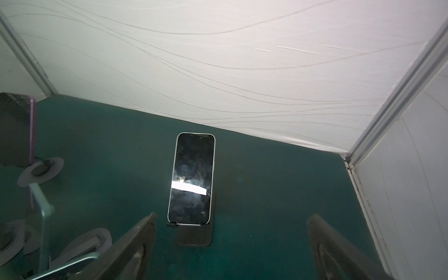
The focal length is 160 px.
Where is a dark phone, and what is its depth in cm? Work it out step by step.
Position in the image: (192, 180)
Edge pixels: (172, 177), (212, 180)
Size in the image = sqrt((212 - 172)^2 + (180 - 177)^2) = 40 px
Physical size ≈ 7.2 cm
Depth = focal length * physical size / size in the image = 160 * 7.2 / 40 = 28.8 cm
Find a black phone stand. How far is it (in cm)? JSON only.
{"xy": [192, 235], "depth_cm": 31.0}
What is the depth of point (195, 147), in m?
0.289
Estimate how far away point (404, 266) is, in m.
0.311
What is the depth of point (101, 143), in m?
0.481
